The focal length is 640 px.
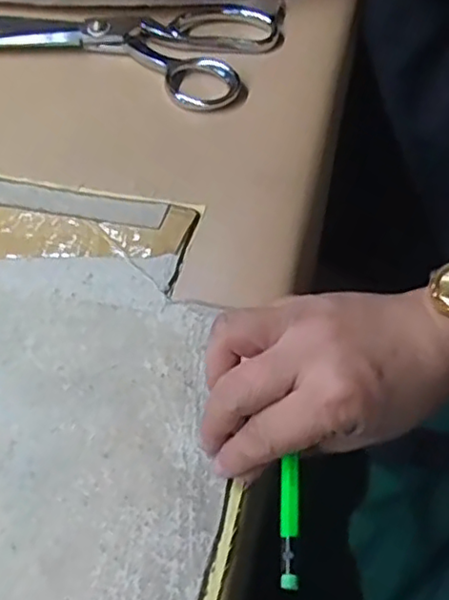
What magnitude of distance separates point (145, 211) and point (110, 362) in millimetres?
95

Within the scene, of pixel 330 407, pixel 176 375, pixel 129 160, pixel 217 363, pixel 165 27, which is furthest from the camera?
pixel 165 27

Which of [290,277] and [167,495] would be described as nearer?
[167,495]

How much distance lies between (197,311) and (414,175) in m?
0.244

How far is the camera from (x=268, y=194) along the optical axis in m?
0.371

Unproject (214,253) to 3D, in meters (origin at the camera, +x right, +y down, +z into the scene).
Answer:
(-0.006, -0.026, 0.352)

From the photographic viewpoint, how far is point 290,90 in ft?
1.369

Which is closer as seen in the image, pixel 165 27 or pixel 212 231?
pixel 212 231

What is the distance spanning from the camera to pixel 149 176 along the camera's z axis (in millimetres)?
390

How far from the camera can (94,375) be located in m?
0.318

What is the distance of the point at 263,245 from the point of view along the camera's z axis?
1.160 ft

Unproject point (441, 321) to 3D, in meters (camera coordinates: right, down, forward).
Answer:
(0.092, 0.009, 0.270)

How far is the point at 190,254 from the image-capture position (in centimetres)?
35.2

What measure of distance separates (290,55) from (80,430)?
0.922 ft

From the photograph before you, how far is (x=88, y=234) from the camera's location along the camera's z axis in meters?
0.363

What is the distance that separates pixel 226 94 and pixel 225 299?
0.494 ft

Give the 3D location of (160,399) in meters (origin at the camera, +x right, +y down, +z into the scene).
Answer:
(-0.031, 0.048, 0.308)

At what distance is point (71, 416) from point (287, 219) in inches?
6.28

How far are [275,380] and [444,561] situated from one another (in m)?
0.146

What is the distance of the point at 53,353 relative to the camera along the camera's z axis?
1.072 feet

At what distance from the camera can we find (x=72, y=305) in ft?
1.115

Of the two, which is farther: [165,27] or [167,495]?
[165,27]

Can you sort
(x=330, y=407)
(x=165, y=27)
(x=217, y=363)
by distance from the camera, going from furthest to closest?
(x=165, y=27)
(x=217, y=363)
(x=330, y=407)
